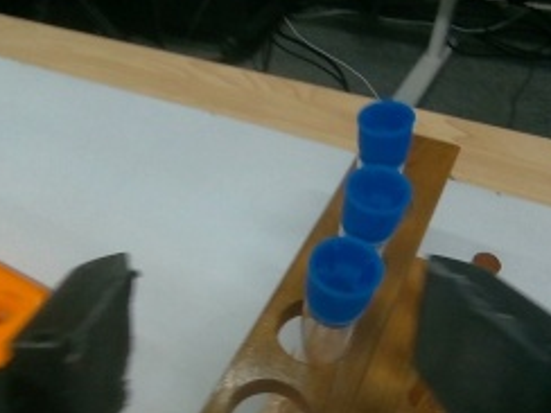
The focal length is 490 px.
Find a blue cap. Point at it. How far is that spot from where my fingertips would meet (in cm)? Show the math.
Where the fingertips would meet: pixel (263, 291), depth ≈ 11.2 cm
Blue cap: pixel (346, 269), depth ≈ 11.0 cm
Ahead = object depth − fingertip depth = 11.0 − 11.2 = -0.2 cm
Right of the fingertips ≈ 1.8 cm
Down from the fingertips ≈ -0.5 cm
Straight-line distance = √(ahead² + right² + down²) = √((-0.2)² + 1.8² + (-0.5)²) = 1.9 cm
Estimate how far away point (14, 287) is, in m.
0.210
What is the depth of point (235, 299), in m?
0.257
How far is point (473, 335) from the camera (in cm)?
7.9
